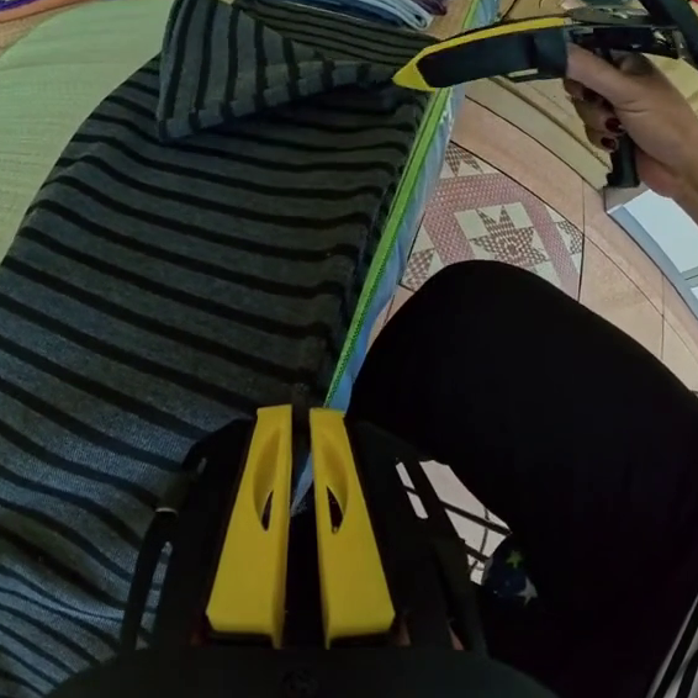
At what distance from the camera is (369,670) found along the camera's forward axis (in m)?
0.039

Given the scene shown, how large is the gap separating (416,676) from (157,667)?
0.144ft

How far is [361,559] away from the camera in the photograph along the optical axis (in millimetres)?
67

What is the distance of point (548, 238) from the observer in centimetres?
113.7

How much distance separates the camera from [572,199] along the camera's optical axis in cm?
127.4

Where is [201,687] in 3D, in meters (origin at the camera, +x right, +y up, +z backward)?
(-0.022, -0.052, -0.033)

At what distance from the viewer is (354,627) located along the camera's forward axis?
0.053 m

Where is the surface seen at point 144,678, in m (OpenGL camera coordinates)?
(-0.032, -0.052, -0.031)

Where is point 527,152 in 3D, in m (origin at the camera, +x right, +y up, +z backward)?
(0.744, 0.840, -1.258)

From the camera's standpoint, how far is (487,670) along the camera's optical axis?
1.57 inches

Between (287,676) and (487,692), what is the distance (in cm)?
3.4

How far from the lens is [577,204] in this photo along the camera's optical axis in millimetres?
1278

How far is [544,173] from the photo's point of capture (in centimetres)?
125.6

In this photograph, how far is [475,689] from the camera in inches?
1.44
